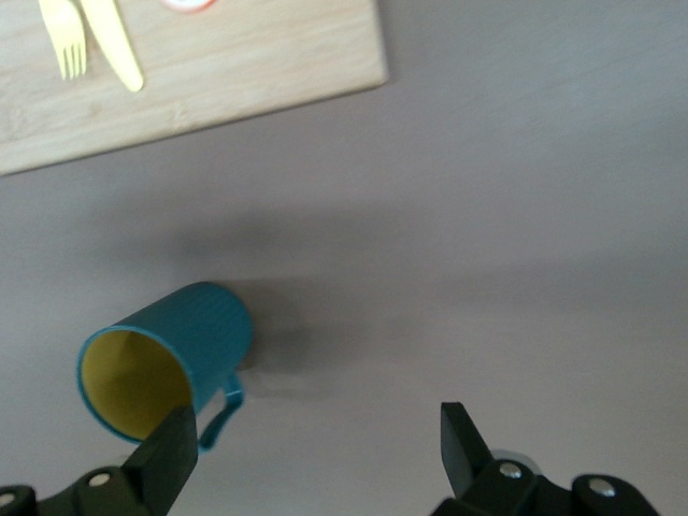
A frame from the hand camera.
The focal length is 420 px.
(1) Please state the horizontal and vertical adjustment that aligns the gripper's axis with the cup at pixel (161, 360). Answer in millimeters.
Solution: It's 129 millimeters left and 35 millimeters down.
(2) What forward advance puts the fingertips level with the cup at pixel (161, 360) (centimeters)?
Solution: 15 centimeters more.
